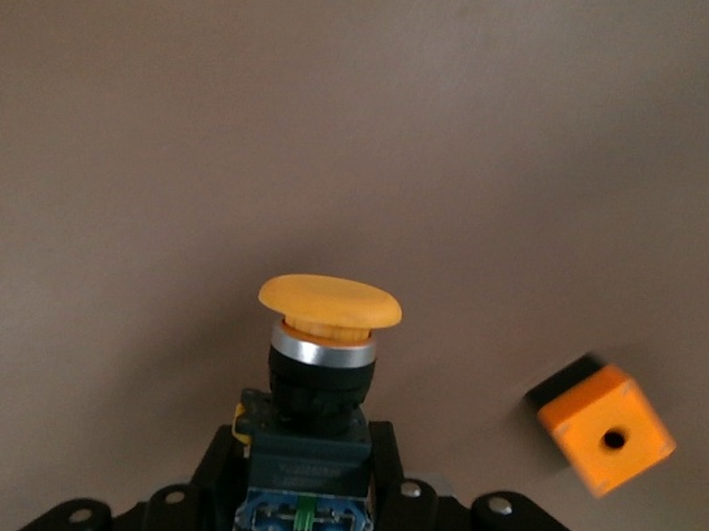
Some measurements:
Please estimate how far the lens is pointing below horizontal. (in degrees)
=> 78
